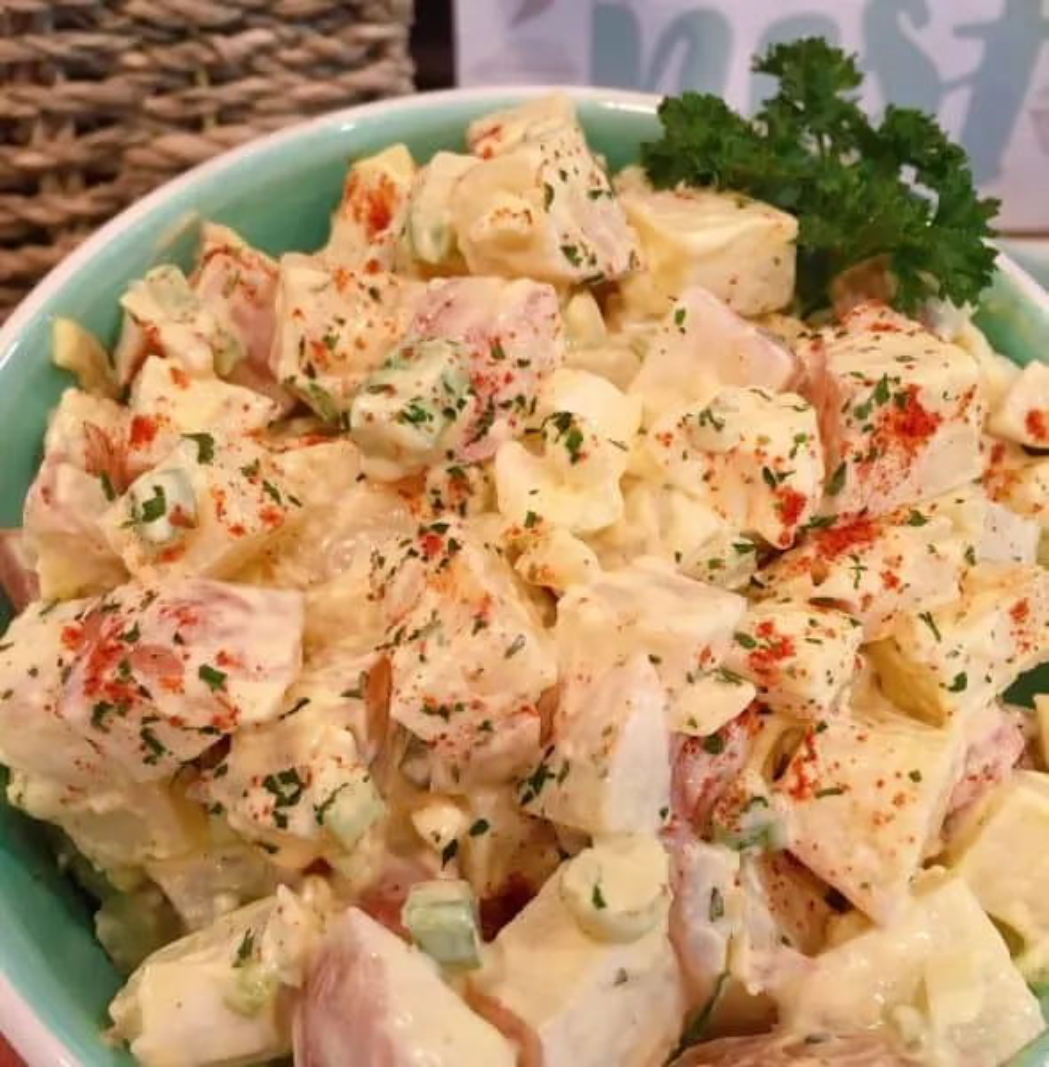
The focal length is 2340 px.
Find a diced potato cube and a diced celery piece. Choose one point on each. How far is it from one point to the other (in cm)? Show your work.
Diced potato cube: pixel (464, 648), depth ≈ 34.7 cm
Diced celery piece: pixel (443, 922), depth ≈ 33.4 cm
Difference in the image plane ≈ 3.9 cm
Depth difference = 34.7 - 33.4 = 1.3 cm
Distance = √(difference in the image plane² + depth difference²) = √(3.9² + 1.3²) = 4.1 cm
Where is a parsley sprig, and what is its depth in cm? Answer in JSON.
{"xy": [838, 176], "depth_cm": 40.7}
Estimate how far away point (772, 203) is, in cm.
42.2
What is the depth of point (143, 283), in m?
0.408
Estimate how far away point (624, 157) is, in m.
0.439
